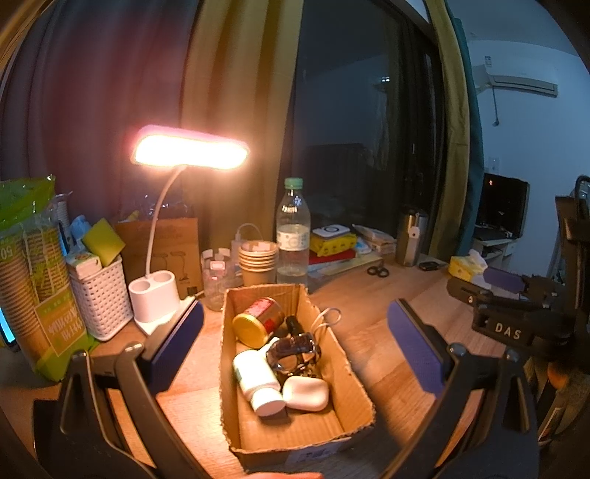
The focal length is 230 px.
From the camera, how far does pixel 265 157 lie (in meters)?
0.504

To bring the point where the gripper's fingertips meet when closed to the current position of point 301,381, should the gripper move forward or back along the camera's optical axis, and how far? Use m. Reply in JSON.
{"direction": "forward", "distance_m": 0.094}

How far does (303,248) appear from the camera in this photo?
0.416 m

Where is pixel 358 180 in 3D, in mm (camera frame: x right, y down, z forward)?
(279, -244, 919)

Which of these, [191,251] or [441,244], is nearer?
[191,251]

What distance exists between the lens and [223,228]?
20.77 inches

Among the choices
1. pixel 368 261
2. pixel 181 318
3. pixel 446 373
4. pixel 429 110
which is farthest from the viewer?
pixel 429 110

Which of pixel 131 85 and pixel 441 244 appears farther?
pixel 441 244

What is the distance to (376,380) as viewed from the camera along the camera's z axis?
24.5 centimetres

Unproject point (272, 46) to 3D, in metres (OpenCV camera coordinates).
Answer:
(-0.051, -0.469, 0.405)

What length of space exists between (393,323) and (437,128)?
1.349 metres

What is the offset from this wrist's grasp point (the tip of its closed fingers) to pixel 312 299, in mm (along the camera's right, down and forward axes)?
(39, 90, 313)

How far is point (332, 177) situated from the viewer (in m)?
0.805

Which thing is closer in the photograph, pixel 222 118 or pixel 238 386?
pixel 238 386

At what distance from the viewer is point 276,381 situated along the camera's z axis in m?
0.209

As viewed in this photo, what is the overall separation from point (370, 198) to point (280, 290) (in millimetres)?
786

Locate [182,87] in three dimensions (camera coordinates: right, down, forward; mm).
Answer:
(-224, -303, 340)

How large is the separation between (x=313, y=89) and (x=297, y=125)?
168 millimetres

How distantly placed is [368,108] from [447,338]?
0.962 meters

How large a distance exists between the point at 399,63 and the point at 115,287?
1580 millimetres

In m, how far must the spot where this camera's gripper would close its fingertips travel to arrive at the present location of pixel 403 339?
0.067

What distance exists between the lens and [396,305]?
3.94 inches

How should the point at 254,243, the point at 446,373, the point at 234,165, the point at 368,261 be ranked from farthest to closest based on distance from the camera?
the point at 368,261 → the point at 254,243 → the point at 234,165 → the point at 446,373

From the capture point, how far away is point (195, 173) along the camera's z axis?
453 millimetres

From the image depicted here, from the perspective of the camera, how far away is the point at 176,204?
42.3cm

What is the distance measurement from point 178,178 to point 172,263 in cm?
18.2

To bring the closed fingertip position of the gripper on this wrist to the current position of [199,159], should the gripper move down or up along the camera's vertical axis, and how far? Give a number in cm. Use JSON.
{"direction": "up", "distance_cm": 12.7}
